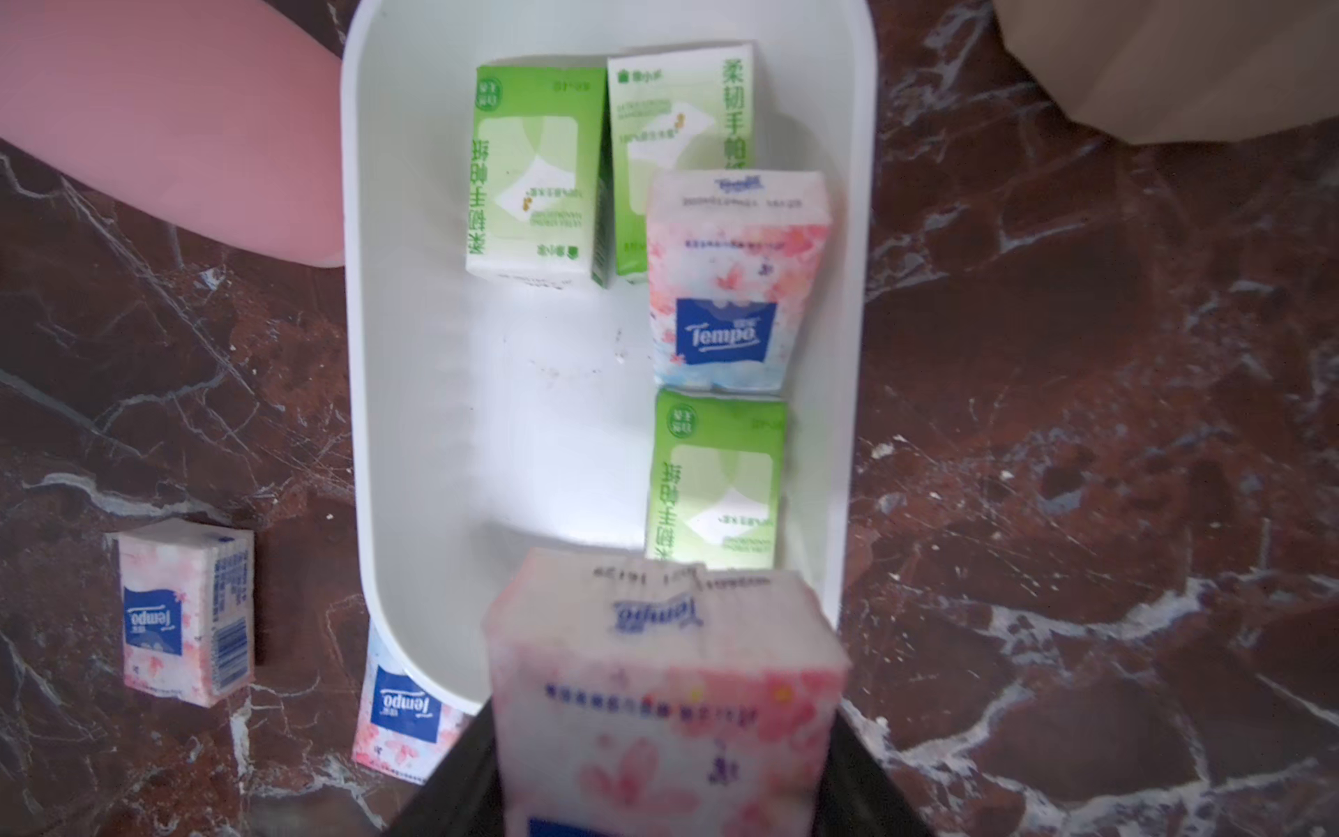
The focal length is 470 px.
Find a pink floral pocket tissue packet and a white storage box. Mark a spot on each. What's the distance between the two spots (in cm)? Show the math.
Pink floral pocket tissue packet: at (666, 696), depth ≈ 6.2 cm
White storage box: at (506, 405), depth ≈ 21.9 cm
Difference across the image ≈ 8.1 cm
Depth difference = 21.9 - 6.2 = 15.7 cm
Distance = sqrt(difference across the image^2 + depth difference^2) = sqrt(8.1^2 + 15.7^2) = 17.7 cm
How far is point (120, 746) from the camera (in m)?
0.268
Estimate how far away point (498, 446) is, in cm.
22.2
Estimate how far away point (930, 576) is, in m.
0.210
